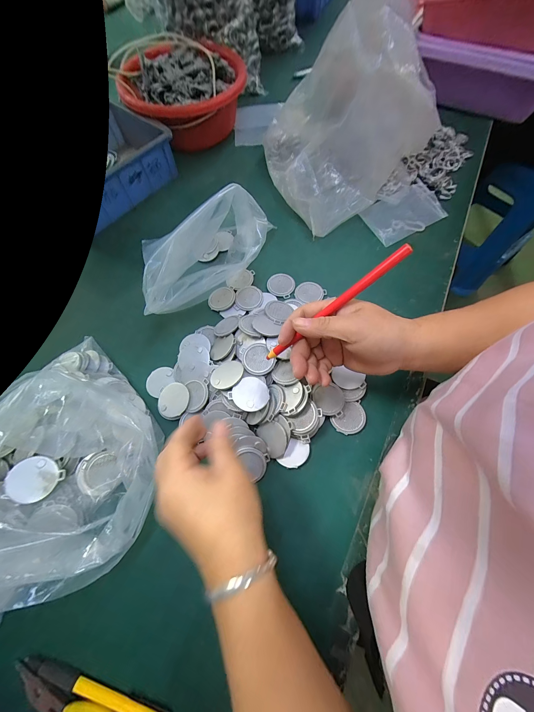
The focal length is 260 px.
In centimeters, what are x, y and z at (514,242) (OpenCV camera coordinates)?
(92.3, -42.4, 98.8)

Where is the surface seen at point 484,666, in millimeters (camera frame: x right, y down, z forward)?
(96, 137, 117)

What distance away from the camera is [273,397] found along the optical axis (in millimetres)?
301

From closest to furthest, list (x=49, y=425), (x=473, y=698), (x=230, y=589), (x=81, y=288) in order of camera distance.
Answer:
(x=473, y=698) < (x=230, y=589) < (x=49, y=425) < (x=81, y=288)

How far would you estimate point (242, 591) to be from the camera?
165 millimetres

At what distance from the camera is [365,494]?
28.3 cm

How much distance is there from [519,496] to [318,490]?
18.5 centimetres

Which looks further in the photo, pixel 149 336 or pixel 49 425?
pixel 149 336

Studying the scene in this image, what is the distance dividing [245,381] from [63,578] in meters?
0.22

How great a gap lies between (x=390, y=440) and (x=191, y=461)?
0.22m

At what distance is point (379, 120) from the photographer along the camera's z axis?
1.223ft

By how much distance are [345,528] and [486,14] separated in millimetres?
715

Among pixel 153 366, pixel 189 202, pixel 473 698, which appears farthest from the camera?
pixel 189 202

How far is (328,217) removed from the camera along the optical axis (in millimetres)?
426

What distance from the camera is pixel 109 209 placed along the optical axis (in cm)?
43.5

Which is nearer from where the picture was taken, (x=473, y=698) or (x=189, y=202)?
(x=473, y=698)

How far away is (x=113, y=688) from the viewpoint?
23.0cm

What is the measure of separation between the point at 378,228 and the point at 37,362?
540 mm

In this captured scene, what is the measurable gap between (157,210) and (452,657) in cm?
59.6

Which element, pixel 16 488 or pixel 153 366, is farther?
pixel 153 366

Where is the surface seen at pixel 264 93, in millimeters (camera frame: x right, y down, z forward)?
(-6, -592, 597)

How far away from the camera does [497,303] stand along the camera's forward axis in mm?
258

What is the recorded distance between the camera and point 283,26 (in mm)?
629
